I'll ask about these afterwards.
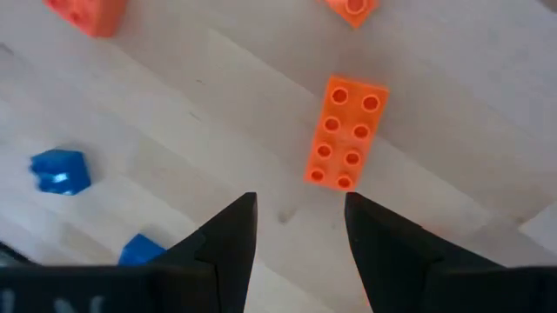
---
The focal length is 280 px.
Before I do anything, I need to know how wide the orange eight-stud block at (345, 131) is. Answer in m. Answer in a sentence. The orange eight-stud block at (345, 131) is roughly 0.031 m across.
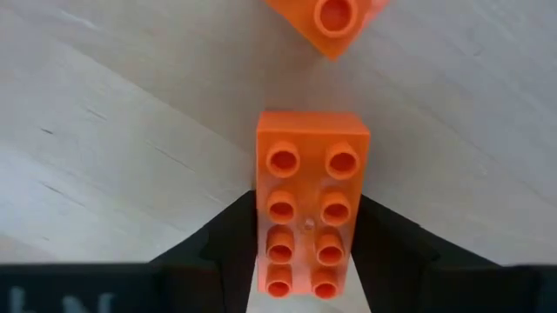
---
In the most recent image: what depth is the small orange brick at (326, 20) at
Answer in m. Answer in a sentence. Along the camera's viewing axis, the small orange brick at (326, 20) is 0.066 m out.
